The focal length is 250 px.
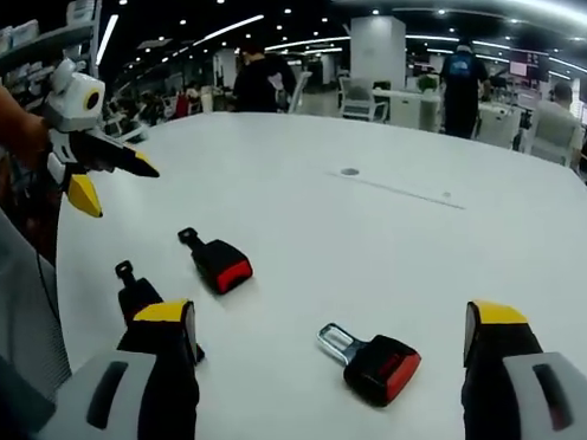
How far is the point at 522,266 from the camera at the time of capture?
0.246m

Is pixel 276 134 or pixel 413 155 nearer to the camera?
pixel 413 155

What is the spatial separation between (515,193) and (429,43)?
212.30 inches

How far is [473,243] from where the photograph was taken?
0.311m

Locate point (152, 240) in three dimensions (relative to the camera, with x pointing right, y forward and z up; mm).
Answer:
(-231, 362, -38)

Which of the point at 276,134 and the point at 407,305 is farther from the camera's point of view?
the point at 276,134

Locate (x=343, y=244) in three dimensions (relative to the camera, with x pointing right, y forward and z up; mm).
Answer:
(70, 347, -35)

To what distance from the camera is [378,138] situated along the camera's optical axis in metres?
0.760

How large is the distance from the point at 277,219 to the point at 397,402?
312mm

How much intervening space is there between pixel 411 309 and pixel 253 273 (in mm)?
187

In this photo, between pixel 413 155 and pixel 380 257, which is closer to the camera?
pixel 380 257

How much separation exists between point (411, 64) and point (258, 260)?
5.578m

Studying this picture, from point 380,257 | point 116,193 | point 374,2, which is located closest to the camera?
point 380,257

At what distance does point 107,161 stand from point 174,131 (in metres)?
1.007

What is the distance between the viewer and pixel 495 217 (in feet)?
1.171

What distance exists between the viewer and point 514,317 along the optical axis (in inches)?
2.47

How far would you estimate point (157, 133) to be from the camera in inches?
45.74

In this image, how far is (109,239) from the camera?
14.21 inches

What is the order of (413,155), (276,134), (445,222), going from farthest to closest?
(276,134) > (413,155) > (445,222)

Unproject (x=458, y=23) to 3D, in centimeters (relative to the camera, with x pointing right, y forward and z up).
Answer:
(302.2, 282.1, 369.4)

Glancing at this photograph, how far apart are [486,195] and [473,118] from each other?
1994mm

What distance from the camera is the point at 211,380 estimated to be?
18.0 cm

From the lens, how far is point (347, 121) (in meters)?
1.022
